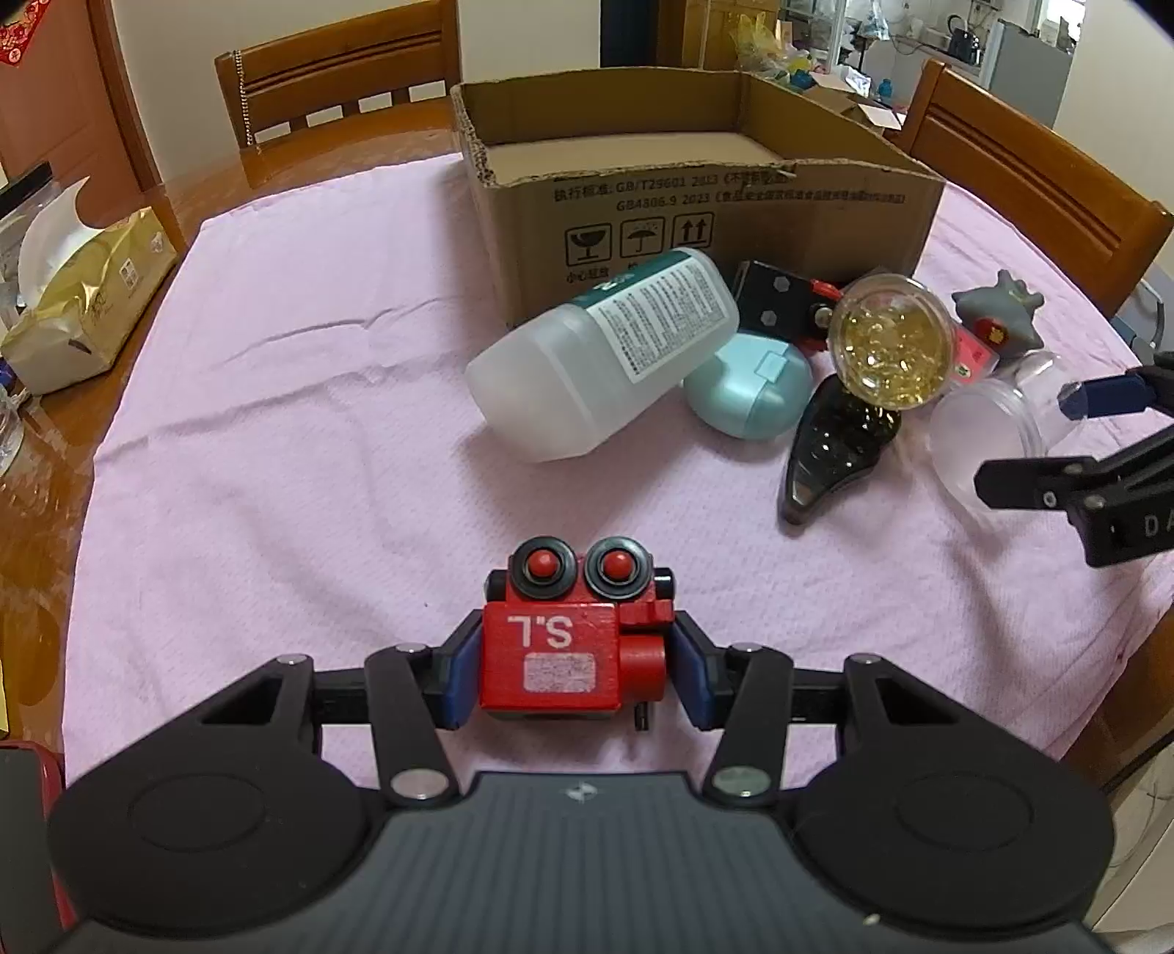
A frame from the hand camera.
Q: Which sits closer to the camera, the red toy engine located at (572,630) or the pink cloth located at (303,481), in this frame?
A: The red toy engine
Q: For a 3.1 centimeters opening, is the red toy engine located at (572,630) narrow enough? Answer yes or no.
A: No
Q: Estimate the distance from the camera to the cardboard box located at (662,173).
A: 19.1 centimeters
